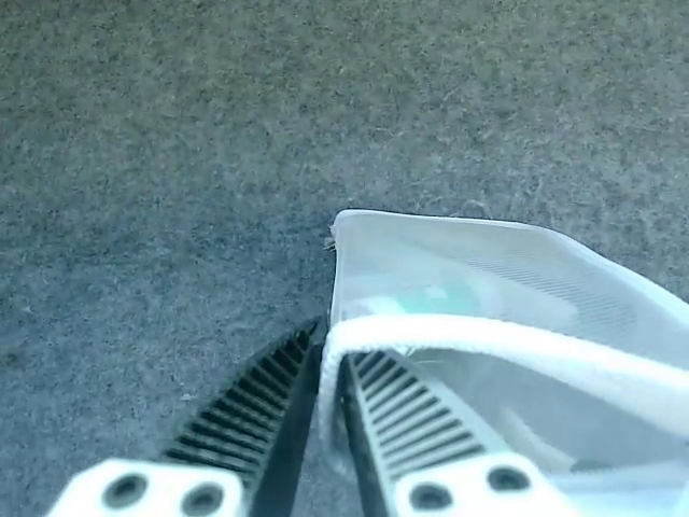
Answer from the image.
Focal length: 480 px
I want to know how far point (677,140) is from the camera.
[1] 538 mm
[2] 282 mm
2
I want the depth gap: how far behind point (352,331) is point (257,291)?
[1] 90 mm
[2] 170 mm
2
In three-dimensional space, how far apart are point (352,331) and point (677,140)?
[1] 123 mm
[2] 265 mm
[3] 572 mm
[4] 57 mm
2
i need the depth for point (334,413)
[1] 247 mm
[2] 122 mm
[3] 500 mm
[4] 1014 mm
2
If I'm looking through this camera, how far away is point (393,87)?
[1] 574 mm
[2] 303 mm
2
